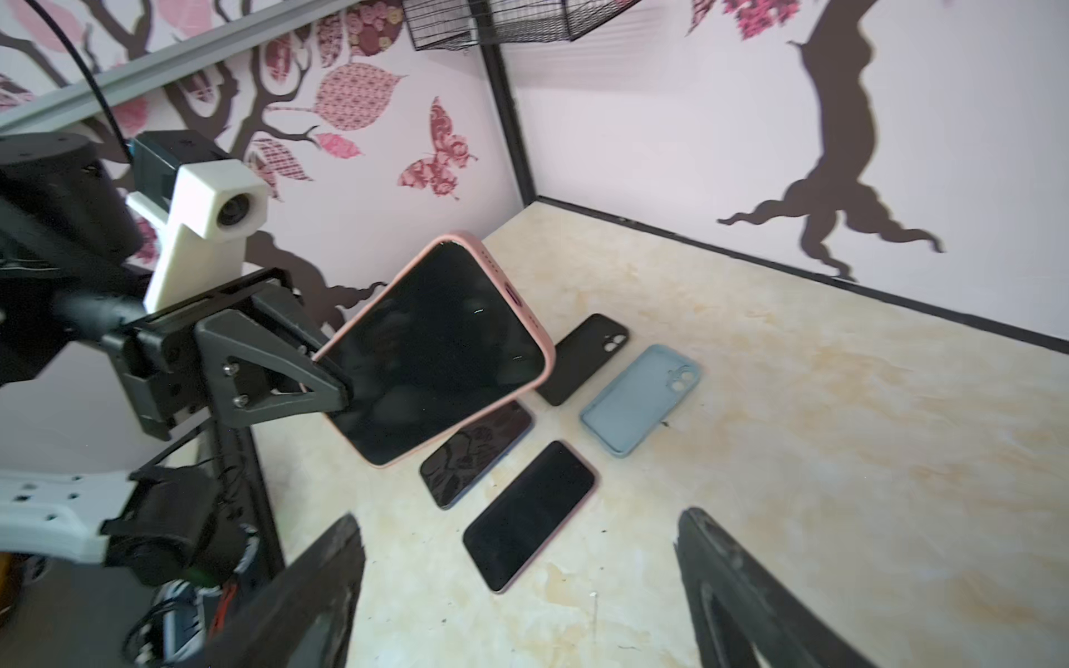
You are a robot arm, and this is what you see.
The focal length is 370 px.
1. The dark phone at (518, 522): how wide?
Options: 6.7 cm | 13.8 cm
6.7 cm
